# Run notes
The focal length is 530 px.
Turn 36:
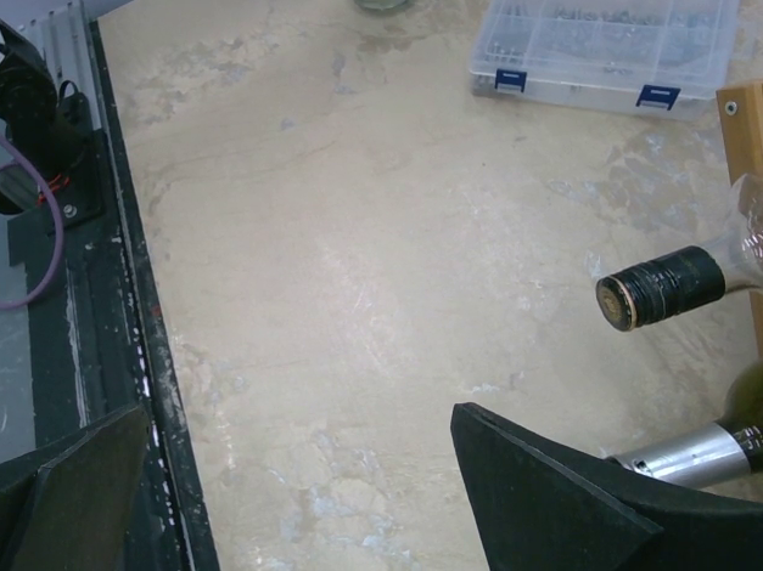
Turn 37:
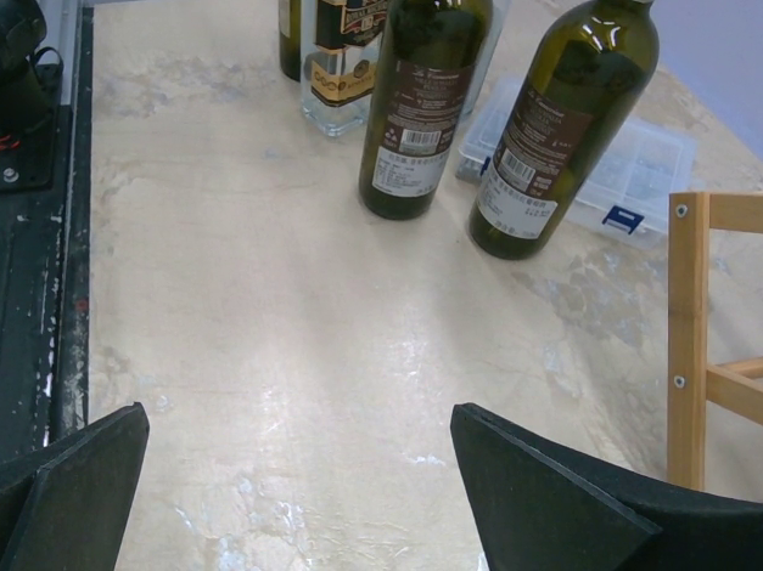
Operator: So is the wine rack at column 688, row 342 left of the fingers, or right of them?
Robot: Right
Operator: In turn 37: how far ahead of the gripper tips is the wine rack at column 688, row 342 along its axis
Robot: Approximately 4.7 in
